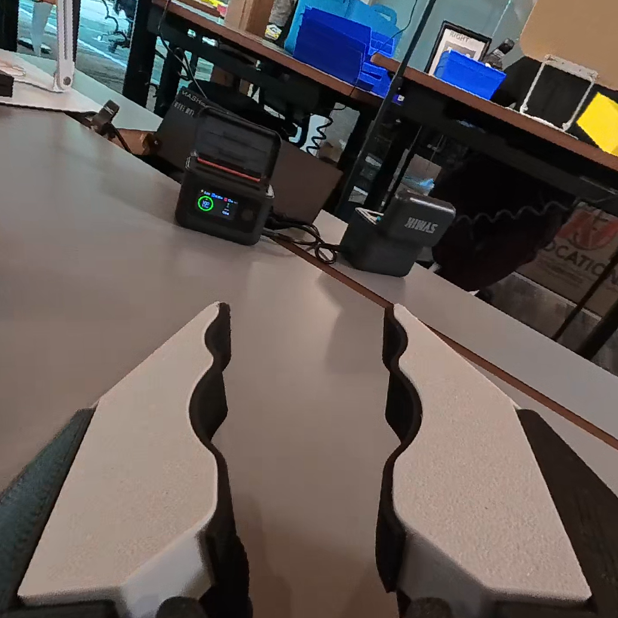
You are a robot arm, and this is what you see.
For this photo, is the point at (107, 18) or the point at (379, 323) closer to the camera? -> Pretty sure it's the point at (379, 323).
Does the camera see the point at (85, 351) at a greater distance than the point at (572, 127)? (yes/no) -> No
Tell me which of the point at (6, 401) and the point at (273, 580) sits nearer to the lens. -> Going with the point at (273, 580).
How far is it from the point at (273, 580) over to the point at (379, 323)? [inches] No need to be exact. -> Roughly 10in in a straight line.
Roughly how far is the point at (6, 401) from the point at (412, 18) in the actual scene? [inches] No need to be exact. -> The distance is about 163in.
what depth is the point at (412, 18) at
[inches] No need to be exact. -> Roughly 144in from the viewpoint.
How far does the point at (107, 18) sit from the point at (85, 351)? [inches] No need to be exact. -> The distance is about 213in.
